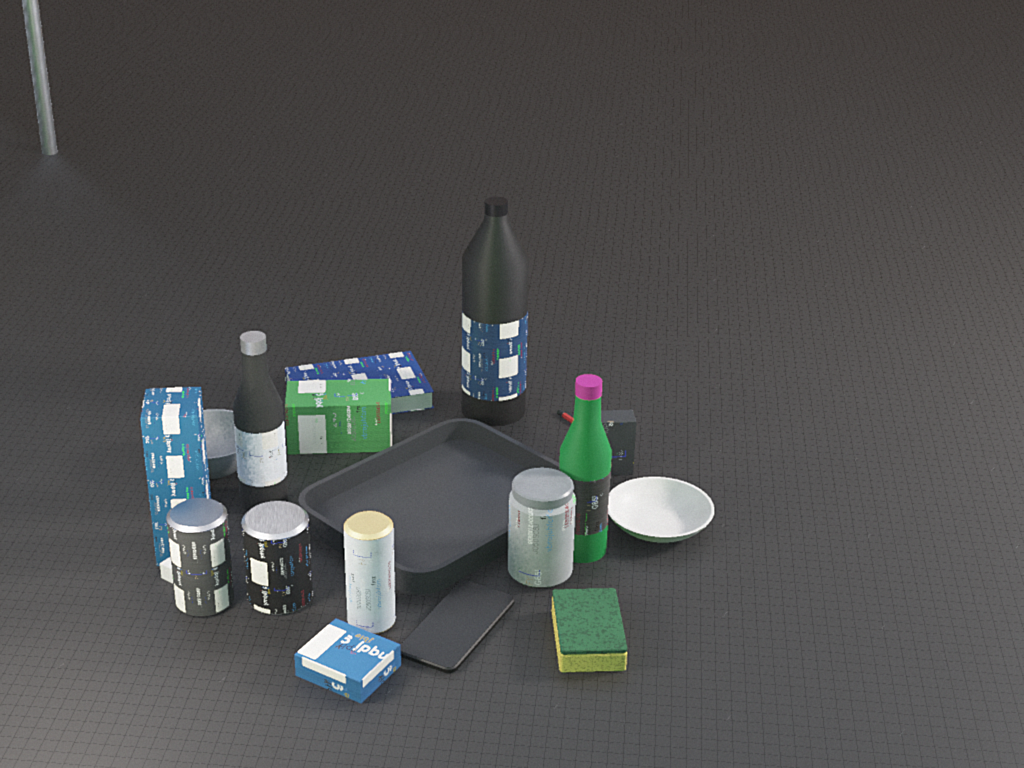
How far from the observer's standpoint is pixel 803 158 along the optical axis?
3.076 meters

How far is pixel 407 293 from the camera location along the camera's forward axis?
8.293 ft

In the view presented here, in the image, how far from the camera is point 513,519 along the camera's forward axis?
1822 millimetres

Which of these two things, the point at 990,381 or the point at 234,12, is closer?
the point at 990,381

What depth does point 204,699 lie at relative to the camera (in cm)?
167.3

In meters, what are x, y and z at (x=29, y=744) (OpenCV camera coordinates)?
(-0.485, 0.363, 1.608)

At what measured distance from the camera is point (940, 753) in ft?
5.315

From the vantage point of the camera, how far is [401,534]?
1.938m

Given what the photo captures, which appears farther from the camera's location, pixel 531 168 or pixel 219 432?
pixel 531 168

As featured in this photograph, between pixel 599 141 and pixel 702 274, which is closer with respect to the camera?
pixel 702 274

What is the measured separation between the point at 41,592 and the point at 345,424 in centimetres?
45.0

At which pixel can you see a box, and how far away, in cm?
(338, 416), 207.7 cm

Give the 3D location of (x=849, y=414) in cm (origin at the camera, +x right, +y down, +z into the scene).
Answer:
(46.8, 4.2, 221.7)

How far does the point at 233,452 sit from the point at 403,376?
12.59 inches

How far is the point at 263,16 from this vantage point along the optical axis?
3.840 metres

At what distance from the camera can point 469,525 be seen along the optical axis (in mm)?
1957

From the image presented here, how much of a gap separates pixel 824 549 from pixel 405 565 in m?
0.505

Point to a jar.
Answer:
[541,527]

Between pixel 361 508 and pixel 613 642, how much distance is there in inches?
16.44
